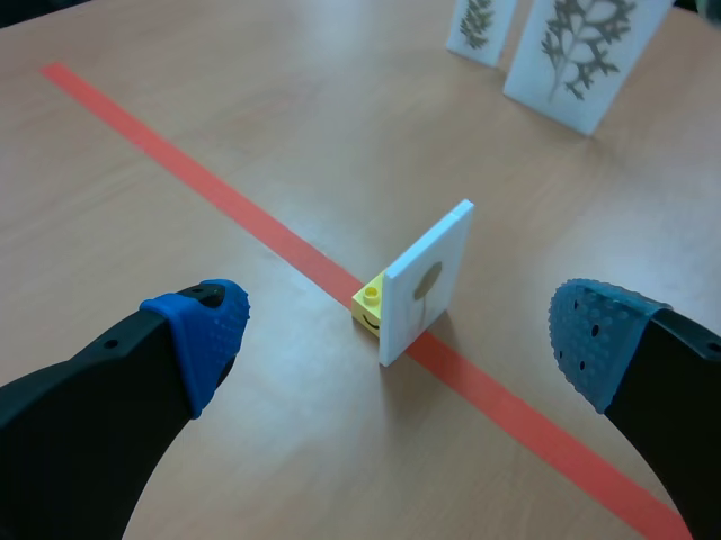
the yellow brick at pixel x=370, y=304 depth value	24 cm
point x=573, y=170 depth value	34 cm
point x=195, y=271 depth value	27 cm
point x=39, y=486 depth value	6 cm
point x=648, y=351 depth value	8 cm
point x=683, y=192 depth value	33 cm
